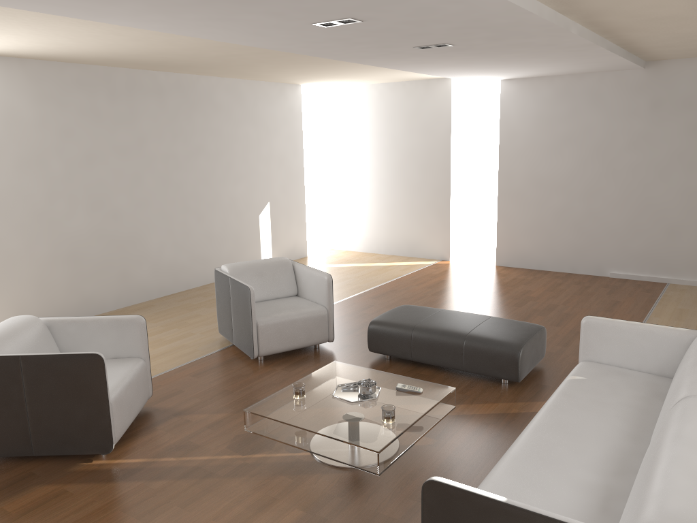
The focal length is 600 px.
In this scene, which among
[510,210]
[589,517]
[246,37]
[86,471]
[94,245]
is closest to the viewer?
[589,517]

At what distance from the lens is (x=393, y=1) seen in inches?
127

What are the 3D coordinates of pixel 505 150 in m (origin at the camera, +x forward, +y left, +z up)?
(8.12, -2.11, 1.49)

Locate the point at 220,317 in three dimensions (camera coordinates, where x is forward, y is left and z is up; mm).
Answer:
(5492, 1167, -505)

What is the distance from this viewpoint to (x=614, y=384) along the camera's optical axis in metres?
3.46

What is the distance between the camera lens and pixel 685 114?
6.87m

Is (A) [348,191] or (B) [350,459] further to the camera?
(A) [348,191]

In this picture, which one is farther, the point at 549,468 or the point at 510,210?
the point at 510,210

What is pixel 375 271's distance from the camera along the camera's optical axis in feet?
27.2

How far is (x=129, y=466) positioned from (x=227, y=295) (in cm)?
201

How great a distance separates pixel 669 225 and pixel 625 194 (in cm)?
62

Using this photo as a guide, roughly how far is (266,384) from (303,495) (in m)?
1.50

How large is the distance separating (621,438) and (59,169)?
5488 mm

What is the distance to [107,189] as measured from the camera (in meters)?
6.45

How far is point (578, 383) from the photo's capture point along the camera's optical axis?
3469 millimetres

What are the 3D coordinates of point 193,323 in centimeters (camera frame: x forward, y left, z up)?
(609, 156, -63)

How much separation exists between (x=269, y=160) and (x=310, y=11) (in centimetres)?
515

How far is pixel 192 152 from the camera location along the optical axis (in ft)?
24.2

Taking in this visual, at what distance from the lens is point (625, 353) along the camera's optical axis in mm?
3703

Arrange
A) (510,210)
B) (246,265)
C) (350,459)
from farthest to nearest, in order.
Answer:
(510,210) > (246,265) > (350,459)

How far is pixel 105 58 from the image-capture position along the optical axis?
5.76 m

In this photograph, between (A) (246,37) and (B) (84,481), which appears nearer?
(B) (84,481)

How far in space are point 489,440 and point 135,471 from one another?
6.74 feet
